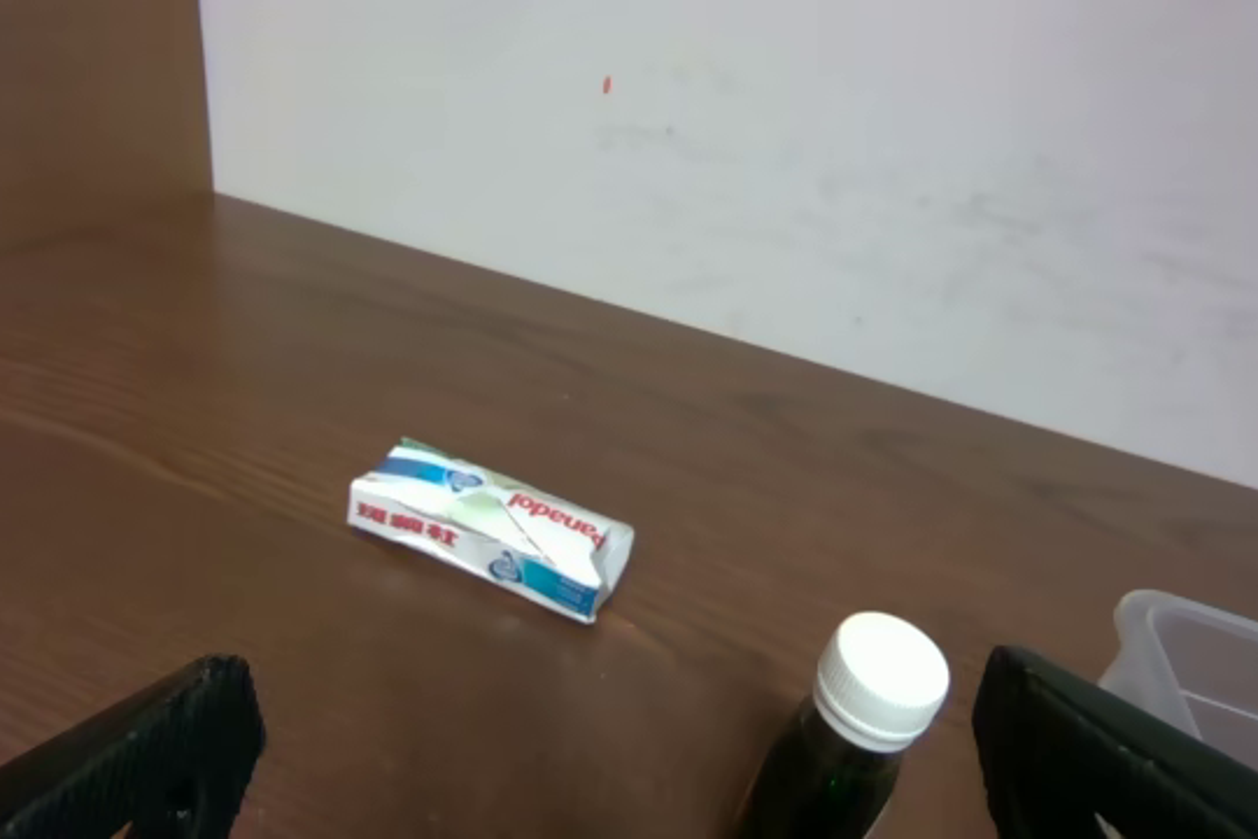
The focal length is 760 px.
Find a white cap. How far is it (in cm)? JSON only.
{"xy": [881, 667], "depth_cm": 18.5}
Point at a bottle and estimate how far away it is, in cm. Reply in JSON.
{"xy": [823, 781], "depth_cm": 19.3}
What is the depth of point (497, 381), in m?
0.493
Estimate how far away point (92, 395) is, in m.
0.407
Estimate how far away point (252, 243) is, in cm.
61.3
